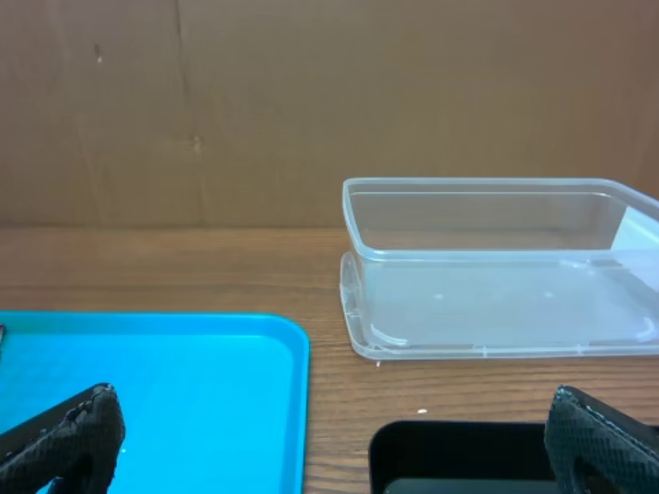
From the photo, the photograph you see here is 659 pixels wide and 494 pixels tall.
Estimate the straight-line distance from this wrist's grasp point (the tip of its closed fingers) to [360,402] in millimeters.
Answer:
262

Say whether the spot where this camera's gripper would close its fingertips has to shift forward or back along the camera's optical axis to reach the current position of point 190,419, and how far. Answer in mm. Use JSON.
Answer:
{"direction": "forward", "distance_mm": 229}

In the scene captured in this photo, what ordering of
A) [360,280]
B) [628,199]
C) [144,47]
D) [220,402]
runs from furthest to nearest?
[144,47] > [628,199] > [360,280] > [220,402]

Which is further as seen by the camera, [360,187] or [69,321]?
[360,187]

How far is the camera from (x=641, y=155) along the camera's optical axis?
0.597 meters

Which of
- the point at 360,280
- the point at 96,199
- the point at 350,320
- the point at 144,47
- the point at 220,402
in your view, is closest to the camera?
the point at 220,402

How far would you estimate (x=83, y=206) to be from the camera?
619mm

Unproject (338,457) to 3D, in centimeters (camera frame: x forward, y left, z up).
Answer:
(29.9, -0.6, -14.2)

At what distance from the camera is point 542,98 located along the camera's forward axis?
559 millimetres

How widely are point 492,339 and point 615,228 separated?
0.748ft

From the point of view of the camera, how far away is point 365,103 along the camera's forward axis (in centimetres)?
55.9

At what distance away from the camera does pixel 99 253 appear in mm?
560

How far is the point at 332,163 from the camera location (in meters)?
0.596

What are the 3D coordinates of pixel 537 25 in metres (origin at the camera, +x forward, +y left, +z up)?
(0.519, -0.246, 0.262)

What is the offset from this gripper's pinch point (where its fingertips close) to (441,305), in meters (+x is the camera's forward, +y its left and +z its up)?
(0.273, -0.092, -0.014)

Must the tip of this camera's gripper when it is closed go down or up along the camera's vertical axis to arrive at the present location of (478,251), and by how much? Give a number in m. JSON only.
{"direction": "up", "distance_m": 0.031}

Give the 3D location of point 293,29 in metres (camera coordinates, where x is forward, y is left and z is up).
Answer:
(0.516, 0.042, 0.254)

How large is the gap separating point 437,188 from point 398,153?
11.5 centimetres

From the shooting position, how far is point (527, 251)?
347 millimetres

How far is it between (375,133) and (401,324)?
290 mm

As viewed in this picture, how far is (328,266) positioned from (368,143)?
6.86 inches

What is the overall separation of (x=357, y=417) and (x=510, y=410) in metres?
0.116

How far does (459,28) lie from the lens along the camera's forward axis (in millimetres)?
519

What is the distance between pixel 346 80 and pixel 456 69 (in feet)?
0.443

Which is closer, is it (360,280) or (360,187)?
(360,280)

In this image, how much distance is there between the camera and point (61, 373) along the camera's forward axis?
0.364 metres
